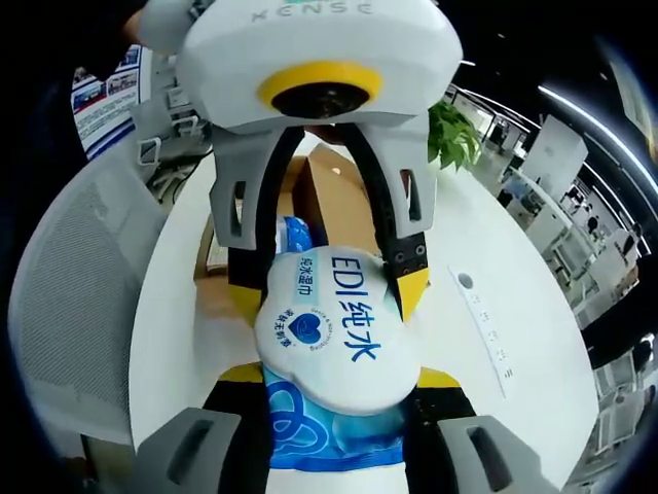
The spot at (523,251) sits 566 mm from the camera.
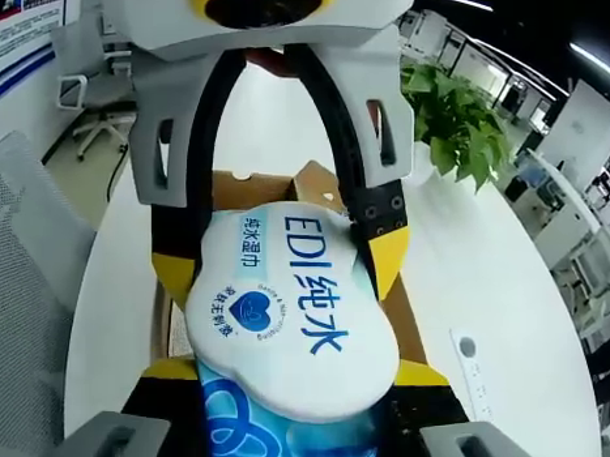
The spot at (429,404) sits 66 mm from the camera.
